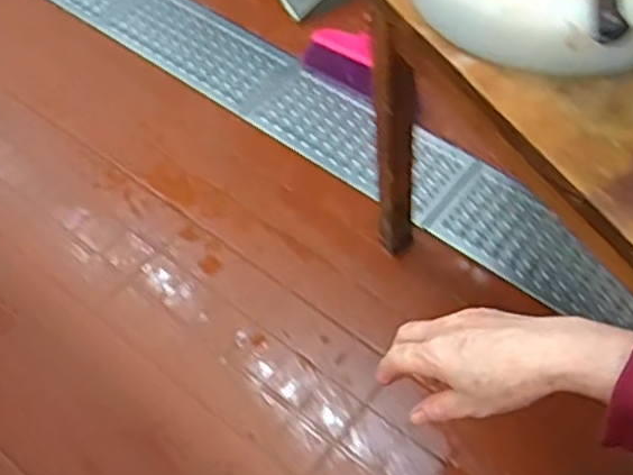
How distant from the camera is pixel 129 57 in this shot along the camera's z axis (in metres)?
1.852

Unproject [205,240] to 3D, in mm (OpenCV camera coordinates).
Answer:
(-231, 5, 1594)

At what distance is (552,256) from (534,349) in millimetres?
1058

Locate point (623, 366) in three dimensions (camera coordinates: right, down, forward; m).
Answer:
(0.180, 0.076, 0.418)

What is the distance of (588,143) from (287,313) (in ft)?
2.779

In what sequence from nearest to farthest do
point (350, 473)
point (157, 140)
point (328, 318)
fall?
point (350, 473)
point (328, 318)
point (157, 140)

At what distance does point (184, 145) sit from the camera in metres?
1.693

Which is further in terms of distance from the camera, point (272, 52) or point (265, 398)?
point (272, 52)

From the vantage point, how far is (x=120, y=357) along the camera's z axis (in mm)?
1497

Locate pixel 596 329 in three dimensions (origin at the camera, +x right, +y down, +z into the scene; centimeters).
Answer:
(17.4, 5.7, 44.1)

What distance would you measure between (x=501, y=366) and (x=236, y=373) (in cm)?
105.4

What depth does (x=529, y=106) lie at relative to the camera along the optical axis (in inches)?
31.69

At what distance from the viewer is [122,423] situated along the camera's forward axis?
1.435 m

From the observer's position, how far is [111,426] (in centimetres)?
143.2

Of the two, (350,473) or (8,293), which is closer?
(350,473)

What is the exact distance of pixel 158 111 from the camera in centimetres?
175.0

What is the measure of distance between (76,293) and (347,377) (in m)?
0.583

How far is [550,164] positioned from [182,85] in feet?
3.914

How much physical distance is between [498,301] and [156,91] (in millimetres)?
951

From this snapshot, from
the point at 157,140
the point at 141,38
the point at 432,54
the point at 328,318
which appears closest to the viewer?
the point at 432,54

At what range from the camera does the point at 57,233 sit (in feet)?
5.374

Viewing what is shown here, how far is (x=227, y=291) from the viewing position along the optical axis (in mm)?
1557

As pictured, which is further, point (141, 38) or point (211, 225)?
point (141, 38)
